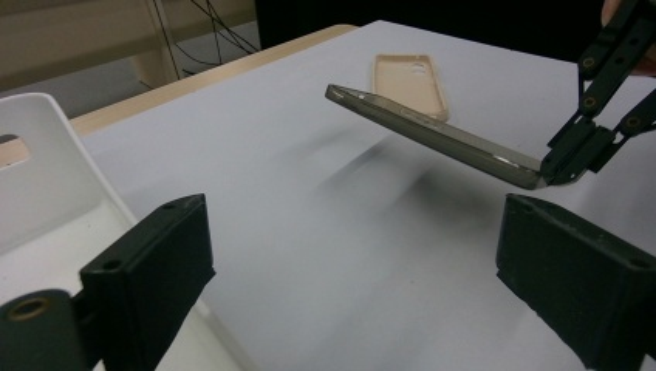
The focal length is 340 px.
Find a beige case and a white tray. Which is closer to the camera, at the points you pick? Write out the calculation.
Beige case: pixel (406, 82), depth ≈ 43.6 cm
White tray: pixel (67, 215), depth ≈ 25.5 cm
Compare the depths: 25.5 < 43.6
Closer: white tray
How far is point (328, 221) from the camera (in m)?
0.257
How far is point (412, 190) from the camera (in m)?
0.281
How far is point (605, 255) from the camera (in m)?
0.065
